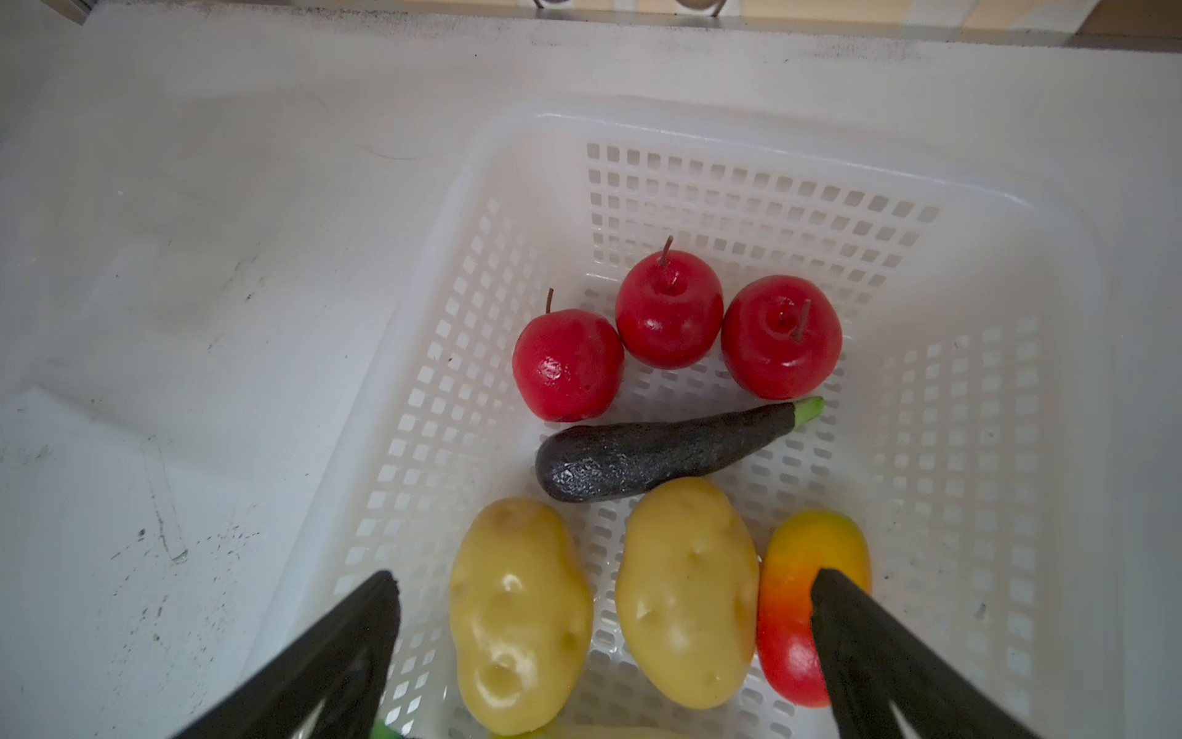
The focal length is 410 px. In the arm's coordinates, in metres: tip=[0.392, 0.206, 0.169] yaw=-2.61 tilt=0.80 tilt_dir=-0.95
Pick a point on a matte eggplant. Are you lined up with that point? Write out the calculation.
Matte eggplant: at (659, 451)
Spot straight below the gripper: (622, 549)
Gap right in the picture ≈ 0.020 m
Gap up in the picture ≈ 0.044 m
Picture right, in the arm's axes = (cos(yaw), sin(yaw)) = (cos(-2.61), sin(-2.61)) = (-0.862, -0.507)
Picture up, in the arm's axes = (-sin(yaw), cos(yaw)) = (0.507, -0.862)
Move = gap right × picture right + gap up × picture up = 0.020 × (-0.862, -0.507) + 0.044 × (0.507, -0.862) = (0.005, -0.048) m
Goal = tip + move = (0.392, 0.206) + (0.005, -0.048) = (0.397, 0.158) m
Distance to move = √(0.005² + (-0.048)²) = 0.048 m
Lined up (within 0.02 m)? 0.048 ≥ 0.02, so no
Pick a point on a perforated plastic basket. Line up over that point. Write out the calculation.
Perforated plastic basket: at (448, 358)
Spot straight below the gripper: (622, 549)
Gap right in the picture ≈ -0.079 m
Gap up in the picture ≈ 0.080 m
Picture right, in the arm's axes = (cos(yaw), sin(yaw)) = (cos(-2.61), sin(-2.61)) = (-0.862, -0.507)
Picture up, in the arm's axes = (-sin(yaw), cos(yaw)) = (0.507, -0.862)
Move = gap right × picture right + gap up × picture up = -0.079 × (-0.862, -0.507) + 0.080 × (0.507, -0.862) = (0.109, -0.029) m
Goal = tip + move = (0.392, 0.206) + (0.109, -0.029) = (0.501, 0.177) m
Distance to move = √(0.109² + (-0.029)²) = 0.113 m
Lined up to begin with (within 0.02 m)? 0.113 ≥ 0.02, so no
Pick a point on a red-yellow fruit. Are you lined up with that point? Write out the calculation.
Red-yellow fruit: at (787, 614)
Spot straight below the gripper: (622, 549)
Gap right in the picture ≈ 0.072 m
Gap up in the picture ≈ -0.025 m
Picture right, in the arm's axes = (cos(yaw), sin(yaw)) = (cos(-2.61), sin(-2.61)) = (-0.862, -0.507)
Picture up, in the arm's axes = (-sin(yaw), cos(yaw)) = (0.507, -0.862)
Move = gap right × picture right + gap up × picture up = 0.072 × (-0.862, -0.507) + (-0.025) × (0.507, -0.862) = (-0.075, -0.015) m
Goal = tip + move = (0.392, 0.206) + (-0.075, -0.015) = (0.317, 0.191) m
Distance to move = √((-0.075)² + (-0.015)²) = 0.076 m
Lined up (within 0.02 m)? 0.076 ≥ 0.02, so no
